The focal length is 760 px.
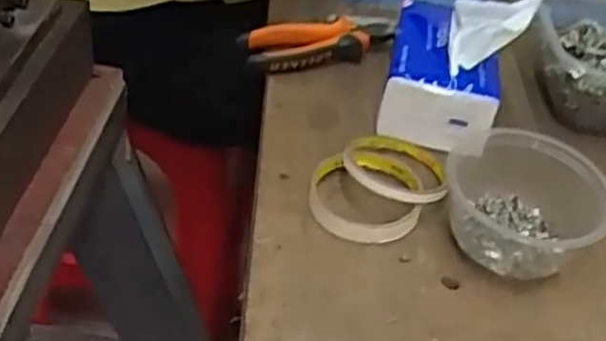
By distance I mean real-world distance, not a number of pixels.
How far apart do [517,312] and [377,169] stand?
6.01 inches

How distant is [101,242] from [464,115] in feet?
1.391

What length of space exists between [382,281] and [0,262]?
0.266m

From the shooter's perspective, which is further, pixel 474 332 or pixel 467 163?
pixel 467 163

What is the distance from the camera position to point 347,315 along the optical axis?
19.29 inches

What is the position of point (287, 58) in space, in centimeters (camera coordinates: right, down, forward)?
(-1.3, -9.8, 66.9)

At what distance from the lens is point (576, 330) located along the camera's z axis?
50.6 cm

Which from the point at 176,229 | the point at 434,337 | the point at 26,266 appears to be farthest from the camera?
the point at 176,229

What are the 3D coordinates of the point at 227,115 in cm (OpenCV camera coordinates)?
(-8.8, -6.4, 89.2)

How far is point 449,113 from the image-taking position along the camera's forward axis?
1.990 feet

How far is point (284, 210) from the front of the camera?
556 mm

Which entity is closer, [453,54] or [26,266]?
[26,266]

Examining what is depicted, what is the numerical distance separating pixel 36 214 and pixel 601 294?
415 millimetres

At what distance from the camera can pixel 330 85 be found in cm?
66.6

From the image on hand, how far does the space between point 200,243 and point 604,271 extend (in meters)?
0.816

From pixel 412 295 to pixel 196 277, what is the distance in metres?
0.828

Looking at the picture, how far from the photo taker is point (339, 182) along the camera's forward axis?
57.9 cm

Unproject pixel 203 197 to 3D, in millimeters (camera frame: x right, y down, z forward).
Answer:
(-157, 43, 1208)

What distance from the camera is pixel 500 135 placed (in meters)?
0.570

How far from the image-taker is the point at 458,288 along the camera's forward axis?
1.704 feet

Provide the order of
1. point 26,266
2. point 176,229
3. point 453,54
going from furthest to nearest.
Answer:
point 176,229 > point 453,54 > point 26,266

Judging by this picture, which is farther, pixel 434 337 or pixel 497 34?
pixel 497 34

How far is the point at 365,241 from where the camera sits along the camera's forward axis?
539mm
